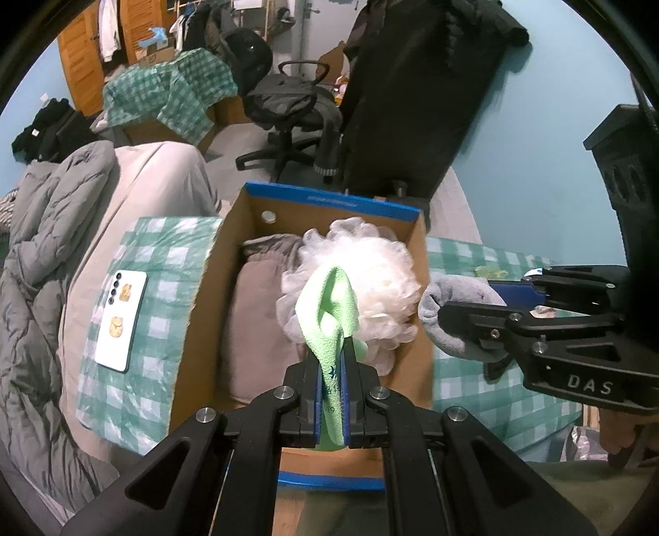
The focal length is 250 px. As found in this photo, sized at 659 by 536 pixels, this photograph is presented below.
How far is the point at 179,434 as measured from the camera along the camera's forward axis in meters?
0.053

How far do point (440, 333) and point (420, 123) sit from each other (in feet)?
3.303

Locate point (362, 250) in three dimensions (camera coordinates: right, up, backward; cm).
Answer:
(3.5, 2.8, -25.3)

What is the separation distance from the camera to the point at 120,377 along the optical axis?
0.252 meters

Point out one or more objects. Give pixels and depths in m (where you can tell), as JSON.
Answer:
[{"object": "white phone", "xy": [121, 319], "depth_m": 0.285}, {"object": "sock", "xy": [462, 288], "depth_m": 0.131}, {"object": "white mesh bath pouf", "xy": [370, 271]}, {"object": "brown-grey folded cloth", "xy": [251, 313], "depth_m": 0.271}, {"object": "light green cloth", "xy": [330, 313], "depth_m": 0.126}, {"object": "grey duvet", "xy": [36, 255]}]

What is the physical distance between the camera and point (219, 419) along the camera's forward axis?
0.063 metres

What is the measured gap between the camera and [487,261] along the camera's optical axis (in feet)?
1.356

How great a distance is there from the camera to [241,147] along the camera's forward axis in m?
1.533

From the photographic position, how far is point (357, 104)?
2.824ft

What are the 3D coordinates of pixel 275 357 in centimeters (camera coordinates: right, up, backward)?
(-5.9, -8.9, -26.9)

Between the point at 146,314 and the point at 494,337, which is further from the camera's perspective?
the point at 146,314

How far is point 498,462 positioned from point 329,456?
27.3cm

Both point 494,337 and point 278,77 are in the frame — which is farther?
point 278,77

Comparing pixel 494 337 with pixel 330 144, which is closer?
pixel 494 337

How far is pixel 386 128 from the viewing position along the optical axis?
87.7cm

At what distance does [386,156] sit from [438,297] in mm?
1053

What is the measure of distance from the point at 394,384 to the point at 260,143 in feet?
5.780

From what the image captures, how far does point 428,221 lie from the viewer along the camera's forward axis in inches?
49.86
